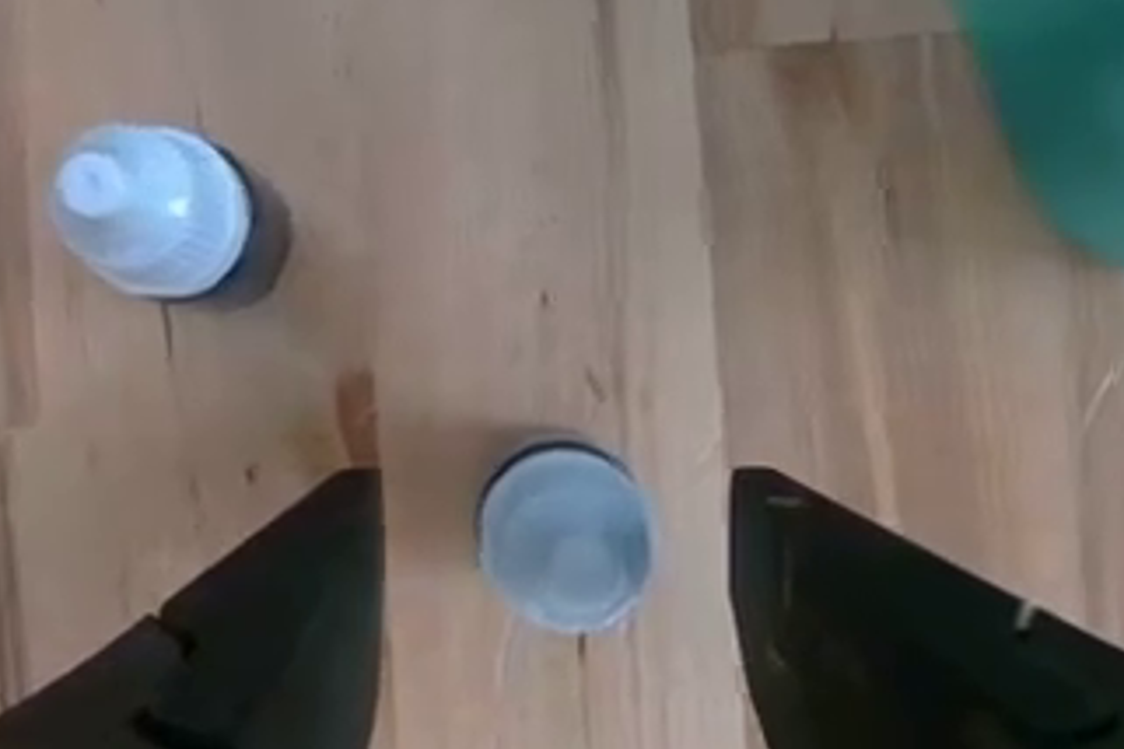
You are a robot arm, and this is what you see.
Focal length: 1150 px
Query: To make the white cap at pixel column 162, row 218 bump the pale blue cap at pixel column 565, row 540 by a sideways shove, should the shove go leftward or rightward, as the camera sees it?
Result: rightward
Query: If the pale blue cap at pixel column 565, row 540 and the white cap at pixel column 162, row 218 traded places, would the pale blue cap at pixel column 565, row 540 then be on the left or right of the white cap at pixel column 162, row 218 in the photo?
Result: left
